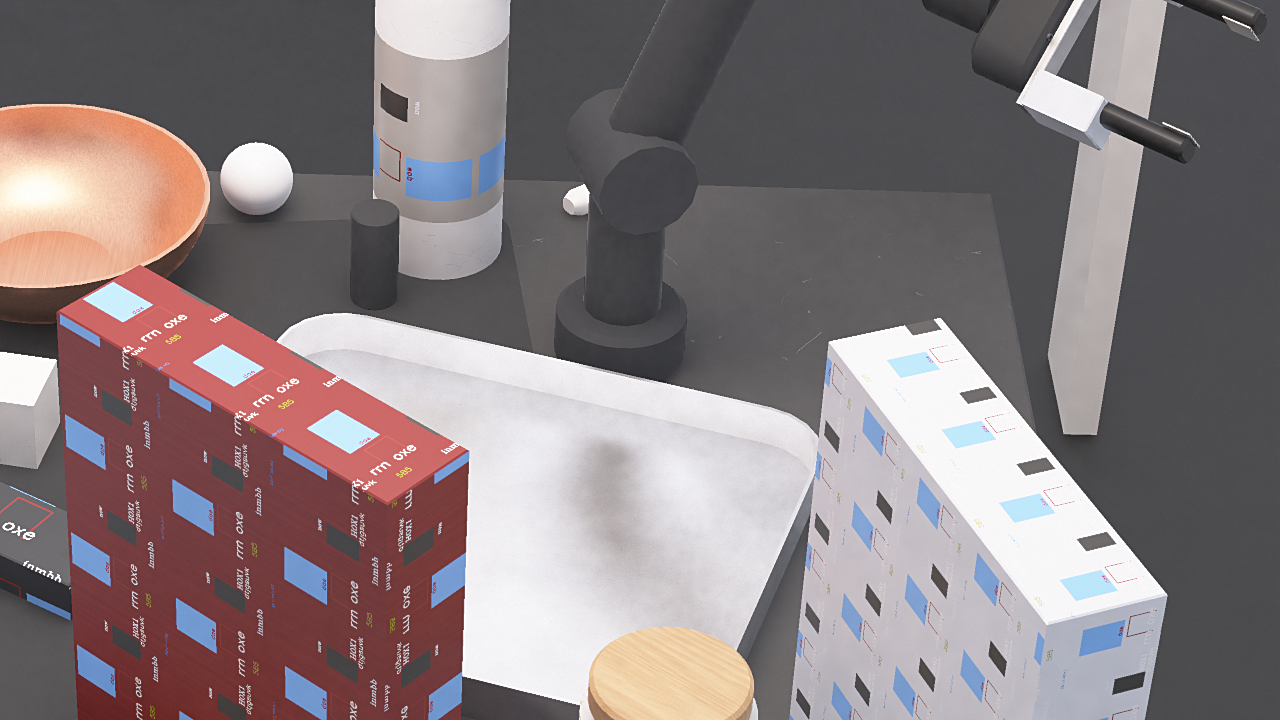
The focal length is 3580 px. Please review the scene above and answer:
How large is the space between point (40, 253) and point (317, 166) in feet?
5.827

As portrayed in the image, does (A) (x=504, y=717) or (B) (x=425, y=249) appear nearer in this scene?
(A) (x=504, y=717)

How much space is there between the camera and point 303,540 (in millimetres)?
1539

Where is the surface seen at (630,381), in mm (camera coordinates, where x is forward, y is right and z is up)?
(1977, -5, -12)

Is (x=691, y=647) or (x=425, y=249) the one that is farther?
(x=425, y=249)

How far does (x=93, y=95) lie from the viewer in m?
3.940

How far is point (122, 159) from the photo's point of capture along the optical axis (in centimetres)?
211.4

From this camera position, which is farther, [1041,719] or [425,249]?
[425,249]

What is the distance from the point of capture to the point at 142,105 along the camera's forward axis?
392.9cm

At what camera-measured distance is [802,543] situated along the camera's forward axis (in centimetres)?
191.0

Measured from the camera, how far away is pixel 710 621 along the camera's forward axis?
1849mm

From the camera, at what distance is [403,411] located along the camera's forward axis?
6.492ft

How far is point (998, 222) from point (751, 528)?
6.439 ft

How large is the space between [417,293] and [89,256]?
0.192 m

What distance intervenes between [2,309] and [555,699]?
0.427 meters

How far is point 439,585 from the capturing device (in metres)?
1.548

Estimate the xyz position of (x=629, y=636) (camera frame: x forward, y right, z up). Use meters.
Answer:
(1.611, -0.005, -0.124)
